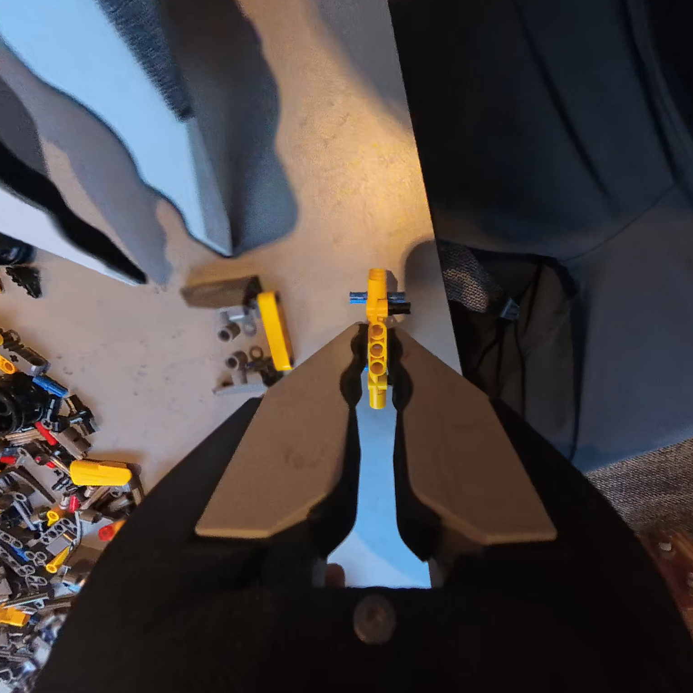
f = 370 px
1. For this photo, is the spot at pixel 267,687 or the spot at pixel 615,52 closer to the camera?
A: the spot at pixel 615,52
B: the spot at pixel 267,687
B
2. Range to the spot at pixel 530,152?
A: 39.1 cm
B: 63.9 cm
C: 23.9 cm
C
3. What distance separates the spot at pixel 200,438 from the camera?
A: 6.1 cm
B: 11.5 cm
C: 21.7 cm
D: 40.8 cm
C
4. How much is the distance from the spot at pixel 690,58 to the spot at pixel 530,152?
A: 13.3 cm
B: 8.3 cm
B
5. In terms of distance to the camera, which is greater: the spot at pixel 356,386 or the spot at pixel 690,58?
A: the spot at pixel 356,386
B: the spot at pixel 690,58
B
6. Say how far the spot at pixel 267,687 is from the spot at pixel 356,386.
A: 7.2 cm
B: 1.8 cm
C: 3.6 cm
A
